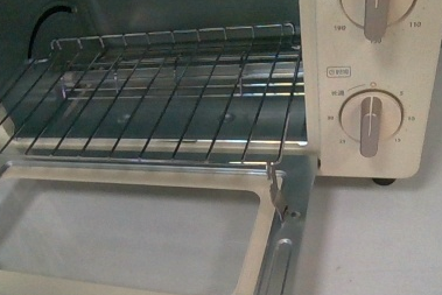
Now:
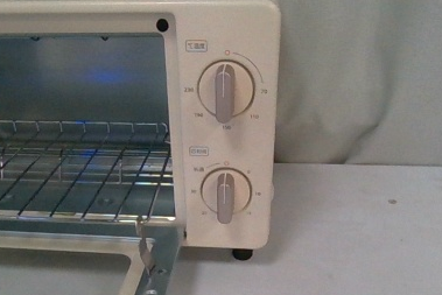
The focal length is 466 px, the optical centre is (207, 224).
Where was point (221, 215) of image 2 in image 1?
[364, 148]
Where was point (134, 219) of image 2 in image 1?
[263, 150]
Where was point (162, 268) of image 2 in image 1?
[295, 210]
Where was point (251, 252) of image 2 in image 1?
[395, 179]
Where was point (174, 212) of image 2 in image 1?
[306, 137]
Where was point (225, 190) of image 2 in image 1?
[371, 120]
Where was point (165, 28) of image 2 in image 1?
out of view
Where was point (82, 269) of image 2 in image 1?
[207, 198]
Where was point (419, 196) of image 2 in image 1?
out of view
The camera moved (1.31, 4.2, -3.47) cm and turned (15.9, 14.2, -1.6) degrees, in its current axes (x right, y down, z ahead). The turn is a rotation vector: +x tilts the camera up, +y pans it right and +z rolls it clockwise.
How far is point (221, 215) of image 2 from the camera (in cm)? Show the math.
Same point in image 1: (364, 148)
Lens distortion: small
With the camera's turn undone = (364, 148) rotated by (-15.9, -14.2, 1.6) degrees = (242, 282)
Shift in y = 282 − 215 = 67 px
Pixels from centre = 282 − 224 = 58 px
Depth = (focal length × move down − pixels from centre × move ahead) ÷ shift = (466 × 4.2 − 58 × (-3.47)) ÷ 67 = (1957.2 − (-201.26)) ÷ 67 = 2158.46 ÷ 67 = 32.2 cm
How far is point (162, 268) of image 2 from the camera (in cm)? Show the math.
Same point in image 1: (295, 210)
Lens distortion: small
With the camera's turn undone = (295, 210) rotated by (-15.9, -14.2, 1.6) degrees = (177, 342)
Shift in y = 342 − 268 = 74 px
Pixels from centre = 342 − 224 = 118 px
Depth = (focal length × move down − pixels from centre × move ahead) ÷ shift = (466 × 4.2 − 118 × (-3.47)) ÷ 74 = (1957.2 − (-409.46)) ÷ 74 = 2366.66 ÷ 74 = 32.0 cm
